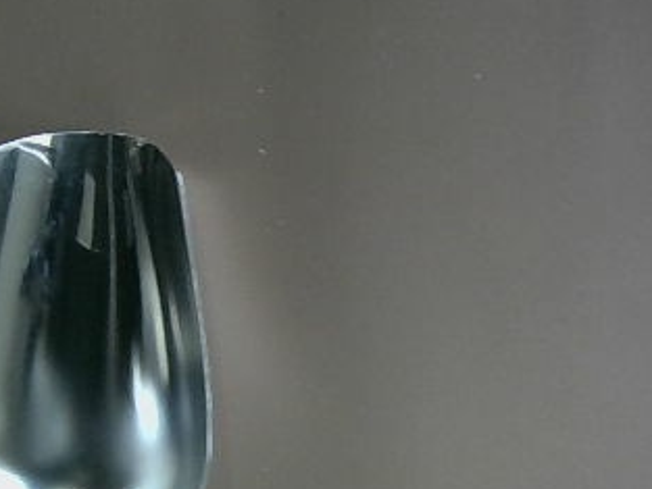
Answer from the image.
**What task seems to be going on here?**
Unclear, possibly scooping something

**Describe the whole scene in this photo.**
A shiny, curved metal object, which looks like a scoop, comes in at the lower left and is cut off by the edge of the photo. Behind it is a plain grey-brown surface with a few tiny pale specks. The rest of the view is empty.

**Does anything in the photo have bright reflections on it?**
Yes, something in view has bright reflections on it.

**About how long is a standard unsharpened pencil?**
A standard unsharpened pencil is about 19 centimetres long.

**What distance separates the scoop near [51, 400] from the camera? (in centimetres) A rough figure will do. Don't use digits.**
Thirty centimetres.

